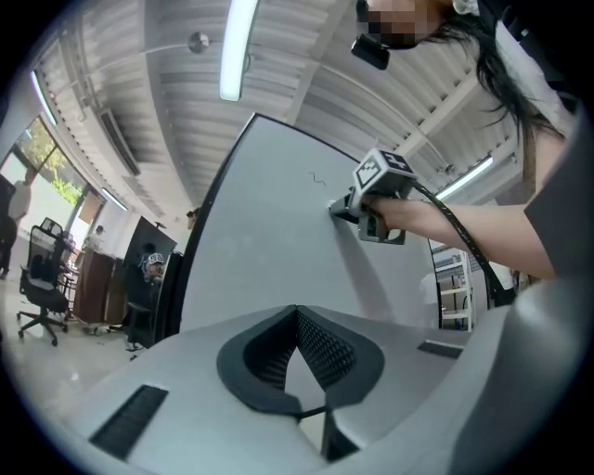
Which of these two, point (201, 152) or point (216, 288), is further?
point (201, 152)

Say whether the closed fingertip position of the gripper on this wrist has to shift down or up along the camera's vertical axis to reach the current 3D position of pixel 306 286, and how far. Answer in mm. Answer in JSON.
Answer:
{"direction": "down", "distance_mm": 56}

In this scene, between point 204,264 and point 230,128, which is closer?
point 204,264

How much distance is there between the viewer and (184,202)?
2.67 meters

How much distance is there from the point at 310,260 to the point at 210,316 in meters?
0.23

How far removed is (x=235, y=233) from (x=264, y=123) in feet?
1.43

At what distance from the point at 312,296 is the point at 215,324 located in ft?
0.64

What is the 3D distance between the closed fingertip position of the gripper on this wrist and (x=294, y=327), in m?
0.02

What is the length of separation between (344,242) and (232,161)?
371 mm

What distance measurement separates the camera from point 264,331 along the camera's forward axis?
71 mm

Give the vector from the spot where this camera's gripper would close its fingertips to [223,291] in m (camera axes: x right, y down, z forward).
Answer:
(-0.137, 0.046, 0.111)

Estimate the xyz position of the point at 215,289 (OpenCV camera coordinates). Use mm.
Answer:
(-141, 95, 216)

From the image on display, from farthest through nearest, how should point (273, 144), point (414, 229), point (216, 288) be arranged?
point (273, 144) > point (216, 288) > point (414, 229)

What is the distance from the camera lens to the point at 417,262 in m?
0.56

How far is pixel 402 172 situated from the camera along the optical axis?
16.6 cm

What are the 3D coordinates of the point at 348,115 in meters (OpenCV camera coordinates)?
(0.600, -1.393, 1.269)

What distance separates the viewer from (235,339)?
0.06m

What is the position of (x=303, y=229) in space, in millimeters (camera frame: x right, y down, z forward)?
(15, -15, 336)

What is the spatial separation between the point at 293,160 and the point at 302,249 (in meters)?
0.28

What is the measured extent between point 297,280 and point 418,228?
236 mm

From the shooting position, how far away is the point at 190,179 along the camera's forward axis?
2264 millimetres

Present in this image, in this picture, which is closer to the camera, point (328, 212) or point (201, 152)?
point (328, 212)

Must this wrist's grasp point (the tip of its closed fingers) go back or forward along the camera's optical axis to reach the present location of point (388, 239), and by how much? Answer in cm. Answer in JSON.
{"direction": "forward", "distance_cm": 9.8}

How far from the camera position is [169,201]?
2604 mm

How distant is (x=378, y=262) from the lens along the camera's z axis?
0.42 m

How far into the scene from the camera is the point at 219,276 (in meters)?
0.23

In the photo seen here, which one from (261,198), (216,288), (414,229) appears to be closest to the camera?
(414,229)
